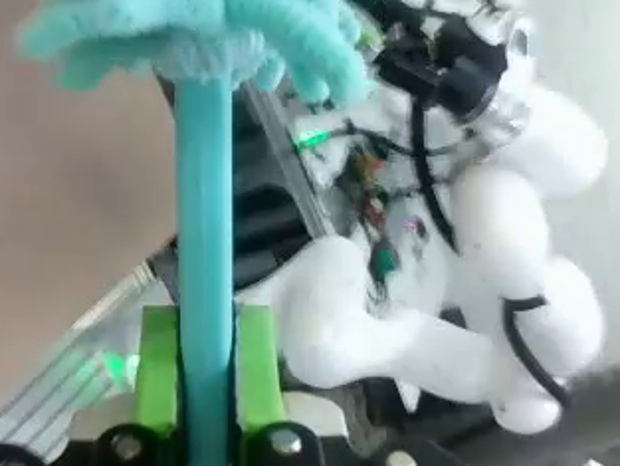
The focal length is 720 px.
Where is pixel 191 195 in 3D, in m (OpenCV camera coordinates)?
(-0.022, -0.007, 0.132)

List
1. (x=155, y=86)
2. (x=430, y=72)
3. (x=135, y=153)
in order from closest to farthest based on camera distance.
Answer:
1. (x=430, y=72)
2. (x=135, y=153)
3. (x=155, y=86)

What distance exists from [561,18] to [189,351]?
3.52 m

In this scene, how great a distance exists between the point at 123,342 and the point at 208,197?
3.454 feet

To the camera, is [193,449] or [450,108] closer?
[193,449]

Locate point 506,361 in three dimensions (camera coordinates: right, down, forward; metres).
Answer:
(0.290, 0.190, 1.026)

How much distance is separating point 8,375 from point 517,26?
658mm

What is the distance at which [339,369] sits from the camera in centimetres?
99.3

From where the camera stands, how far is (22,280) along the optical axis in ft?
2.60

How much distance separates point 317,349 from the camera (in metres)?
0.99

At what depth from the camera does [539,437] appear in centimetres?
374.4

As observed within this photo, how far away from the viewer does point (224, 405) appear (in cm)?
14.2

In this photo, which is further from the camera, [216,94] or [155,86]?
[155,86]

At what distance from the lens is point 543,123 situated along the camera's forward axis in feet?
2.38

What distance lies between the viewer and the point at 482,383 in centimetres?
106.5

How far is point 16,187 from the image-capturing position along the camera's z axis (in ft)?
2.70

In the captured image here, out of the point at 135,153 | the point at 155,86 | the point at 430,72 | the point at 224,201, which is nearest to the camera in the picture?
the point at 224,201

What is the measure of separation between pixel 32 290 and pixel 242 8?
30.33 inches

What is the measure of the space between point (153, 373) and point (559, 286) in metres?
0.76

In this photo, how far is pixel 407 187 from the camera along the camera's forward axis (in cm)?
275.7

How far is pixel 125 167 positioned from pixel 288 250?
126.2 cm

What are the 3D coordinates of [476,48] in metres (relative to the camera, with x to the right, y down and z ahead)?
(0.166, -0.175, 0.676)

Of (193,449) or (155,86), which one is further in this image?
(155,86)
